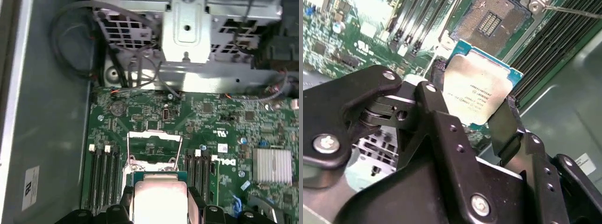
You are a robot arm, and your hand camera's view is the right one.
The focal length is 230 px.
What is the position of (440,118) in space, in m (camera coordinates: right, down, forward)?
(-0.005, 0.002, 0.088)

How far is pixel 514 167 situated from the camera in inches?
4.30

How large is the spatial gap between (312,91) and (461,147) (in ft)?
0.17

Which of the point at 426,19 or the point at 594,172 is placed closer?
the point at 594,172

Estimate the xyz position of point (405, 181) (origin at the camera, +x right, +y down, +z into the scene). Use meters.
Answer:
(-0.013, 0.019, 0.066)

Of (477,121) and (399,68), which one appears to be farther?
(399,68)

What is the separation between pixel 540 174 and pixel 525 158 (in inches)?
0.64

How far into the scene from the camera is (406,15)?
0.21 metres

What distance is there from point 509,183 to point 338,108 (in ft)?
0.21

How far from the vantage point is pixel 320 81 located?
27.6 cm

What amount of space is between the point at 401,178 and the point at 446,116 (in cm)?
3.2

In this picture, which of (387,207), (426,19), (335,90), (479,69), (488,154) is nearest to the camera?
(387,207)

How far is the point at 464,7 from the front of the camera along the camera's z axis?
8.11 inches

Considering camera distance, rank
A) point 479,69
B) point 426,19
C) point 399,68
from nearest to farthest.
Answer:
point 479,69
point 426,19
point 399,68

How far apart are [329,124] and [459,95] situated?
9.2cm

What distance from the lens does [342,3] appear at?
0.683 feet

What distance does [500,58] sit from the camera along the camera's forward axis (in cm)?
23.6

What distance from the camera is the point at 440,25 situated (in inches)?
8.51

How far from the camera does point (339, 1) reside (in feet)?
0.68

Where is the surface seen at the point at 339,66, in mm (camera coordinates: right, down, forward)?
(-121, -49, 248)

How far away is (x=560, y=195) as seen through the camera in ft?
0.28

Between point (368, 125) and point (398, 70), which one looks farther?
point (398, 70)

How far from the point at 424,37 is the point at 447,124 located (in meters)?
0.16
